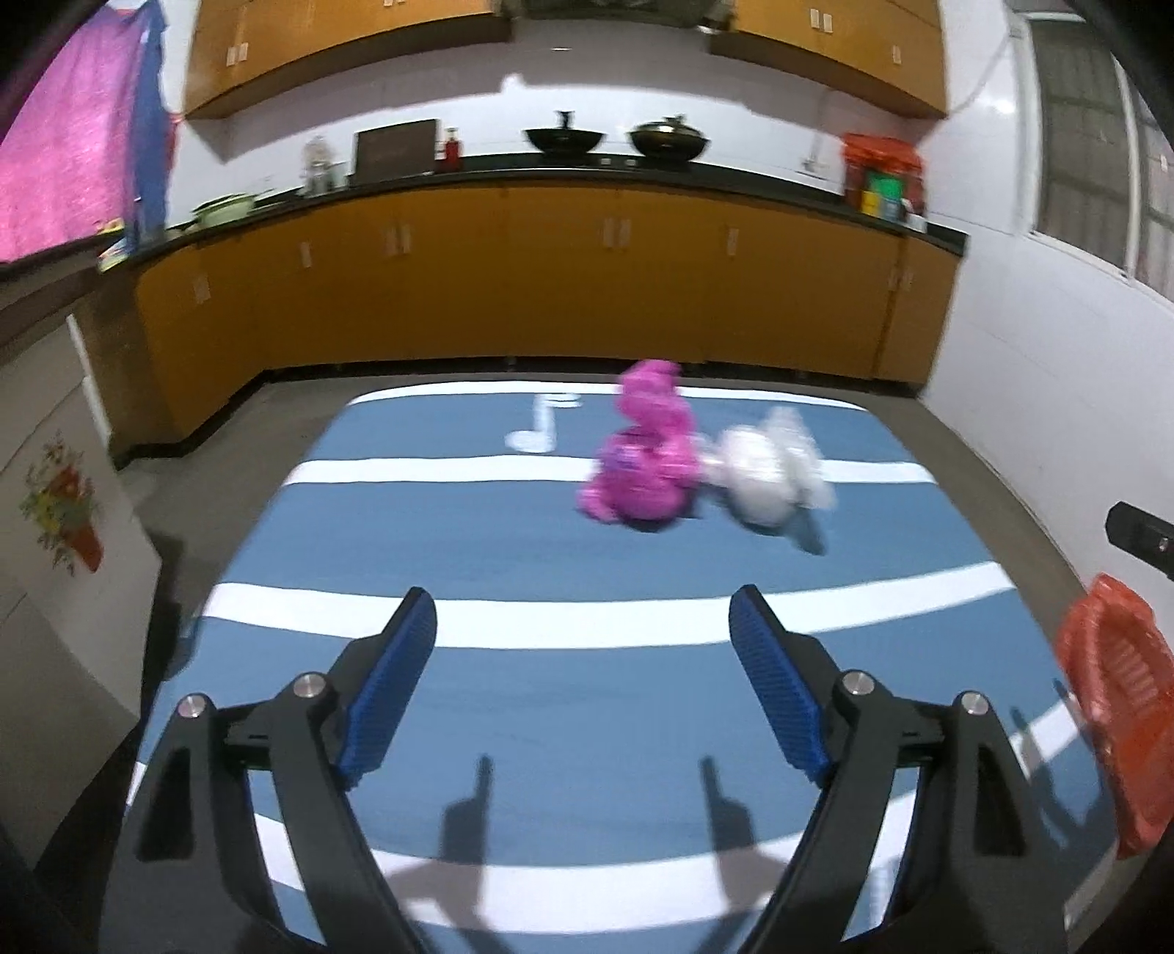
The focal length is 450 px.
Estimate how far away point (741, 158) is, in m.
1.560
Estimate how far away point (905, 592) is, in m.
0.217
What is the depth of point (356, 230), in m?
1.254
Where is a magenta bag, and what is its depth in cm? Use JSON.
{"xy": [650, 468], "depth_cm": 25.2}
